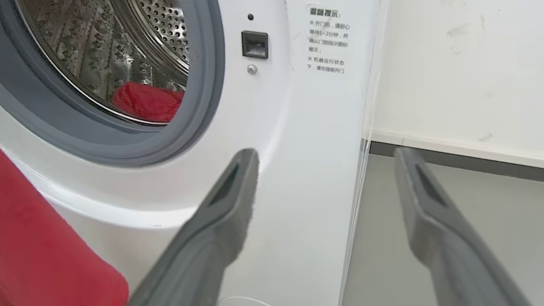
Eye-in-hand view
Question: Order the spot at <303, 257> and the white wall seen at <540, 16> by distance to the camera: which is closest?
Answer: The spot at <303, 257>

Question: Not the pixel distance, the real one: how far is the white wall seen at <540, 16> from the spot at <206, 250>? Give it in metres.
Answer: Roughly 0.868m

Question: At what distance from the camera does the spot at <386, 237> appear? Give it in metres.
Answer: Roughly 0.729m

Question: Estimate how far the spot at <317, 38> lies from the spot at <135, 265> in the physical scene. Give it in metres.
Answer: Roughly 0.428m

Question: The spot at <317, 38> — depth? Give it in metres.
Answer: Roughly 0.252m

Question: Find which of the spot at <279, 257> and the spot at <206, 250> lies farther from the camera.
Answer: The spot at <279, 257>

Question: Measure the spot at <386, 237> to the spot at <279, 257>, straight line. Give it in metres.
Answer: Roughly 0.400m

